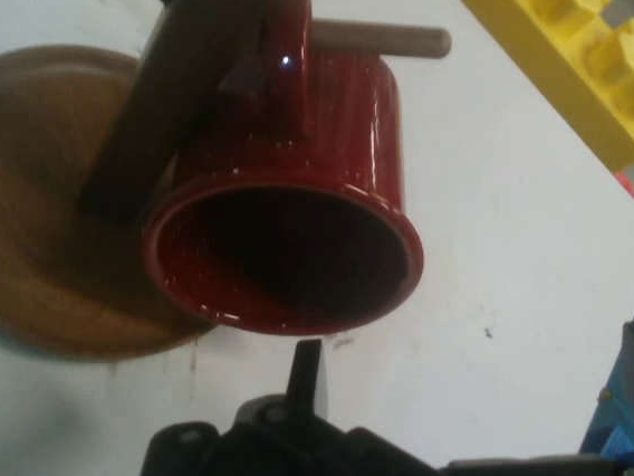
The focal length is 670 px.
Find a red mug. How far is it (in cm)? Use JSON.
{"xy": [279, 232], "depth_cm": 31.1}
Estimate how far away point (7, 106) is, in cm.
28.8
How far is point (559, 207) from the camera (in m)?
0.506
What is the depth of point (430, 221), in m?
0.423
